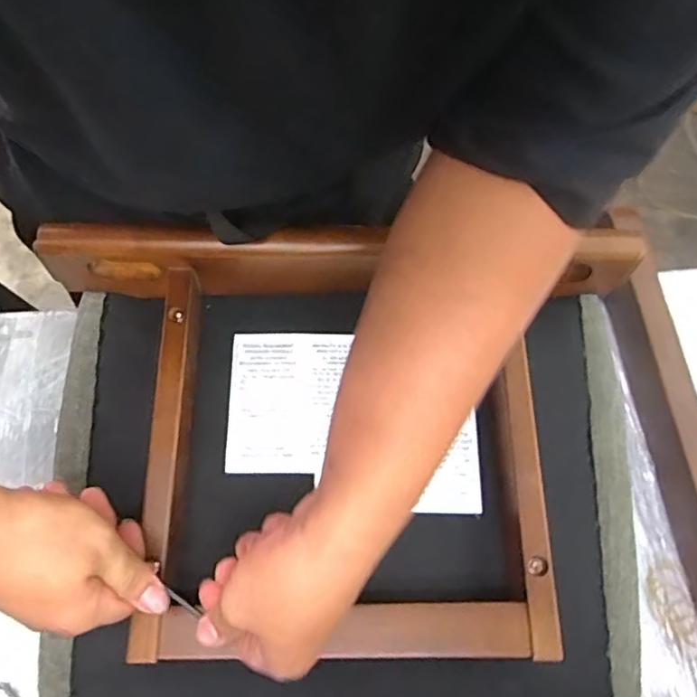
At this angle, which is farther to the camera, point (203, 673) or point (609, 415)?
point (609, 415)

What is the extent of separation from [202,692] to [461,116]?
0.425 m

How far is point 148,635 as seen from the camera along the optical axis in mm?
376

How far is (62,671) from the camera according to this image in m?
0.423

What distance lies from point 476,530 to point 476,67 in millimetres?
323

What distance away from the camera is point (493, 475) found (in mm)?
457

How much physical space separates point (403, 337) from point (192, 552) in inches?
9.81

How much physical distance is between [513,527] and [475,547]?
3.2 cm

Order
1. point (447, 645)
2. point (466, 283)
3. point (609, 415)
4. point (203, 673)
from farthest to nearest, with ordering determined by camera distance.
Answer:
1. point (609, 415)
2. point (203, 673)
3. point (447, 645)
4. point (466, 283)

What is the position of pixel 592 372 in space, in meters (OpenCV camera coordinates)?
(0.217, 0.023, 0.518)

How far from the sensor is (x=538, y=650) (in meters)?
0.383

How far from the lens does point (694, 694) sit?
0.451 m

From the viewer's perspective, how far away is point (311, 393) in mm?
486

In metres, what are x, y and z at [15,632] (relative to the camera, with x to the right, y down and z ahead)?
(-0.267, 0.229, 0.451)

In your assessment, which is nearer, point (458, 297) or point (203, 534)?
point (458, 297)

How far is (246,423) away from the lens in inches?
18.90

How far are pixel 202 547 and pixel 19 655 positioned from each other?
0.183 m

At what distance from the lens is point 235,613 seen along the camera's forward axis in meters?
0.303

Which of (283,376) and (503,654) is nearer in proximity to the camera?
(503,654)

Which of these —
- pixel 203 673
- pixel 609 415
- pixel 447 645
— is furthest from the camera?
pixel 609 415

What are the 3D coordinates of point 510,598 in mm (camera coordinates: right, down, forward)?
(113, 176, 402)

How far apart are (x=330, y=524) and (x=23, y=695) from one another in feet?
1.111

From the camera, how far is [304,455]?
0.467 m
